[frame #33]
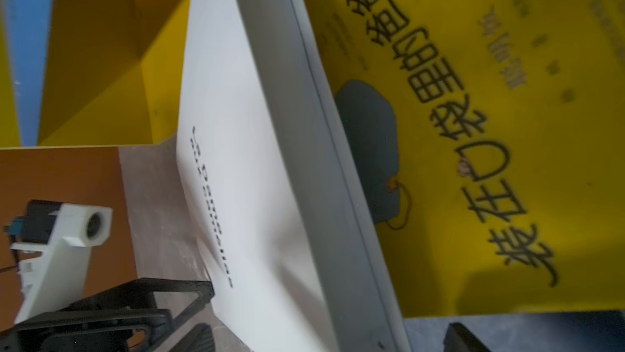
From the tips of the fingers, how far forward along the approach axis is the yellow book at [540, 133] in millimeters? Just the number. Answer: 16
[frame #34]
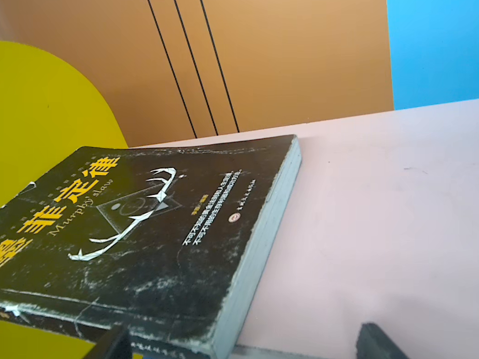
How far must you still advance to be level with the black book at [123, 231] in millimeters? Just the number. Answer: 70
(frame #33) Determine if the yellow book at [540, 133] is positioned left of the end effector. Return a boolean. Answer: False
